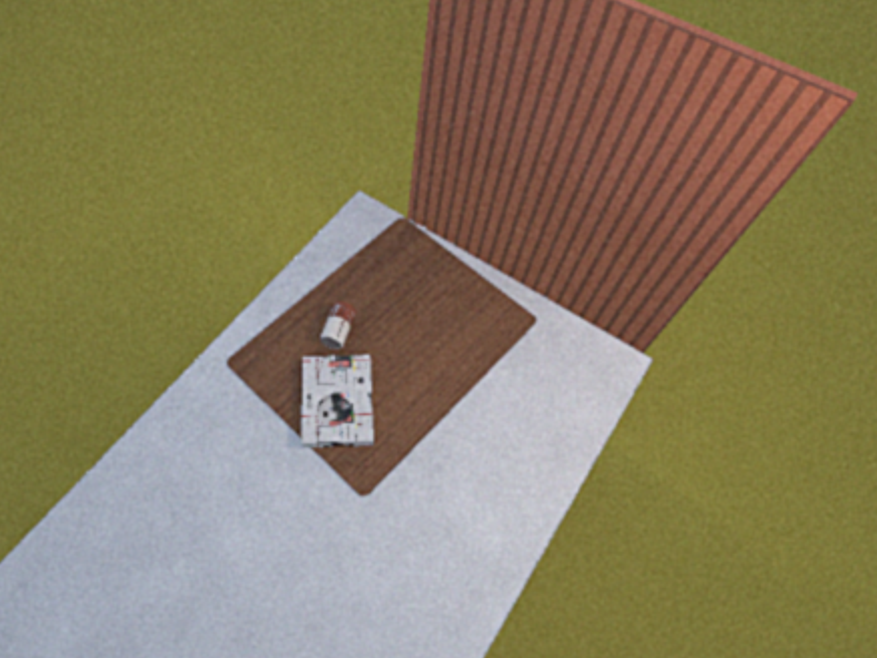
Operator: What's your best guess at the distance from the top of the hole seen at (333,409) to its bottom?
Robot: 1.5 cm
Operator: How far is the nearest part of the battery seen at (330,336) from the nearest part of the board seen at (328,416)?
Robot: 1.7 cm
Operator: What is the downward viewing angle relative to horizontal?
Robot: 60°
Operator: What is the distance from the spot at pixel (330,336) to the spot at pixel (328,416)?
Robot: 11.1 cm
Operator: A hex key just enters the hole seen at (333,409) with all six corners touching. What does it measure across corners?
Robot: 4.6 cm
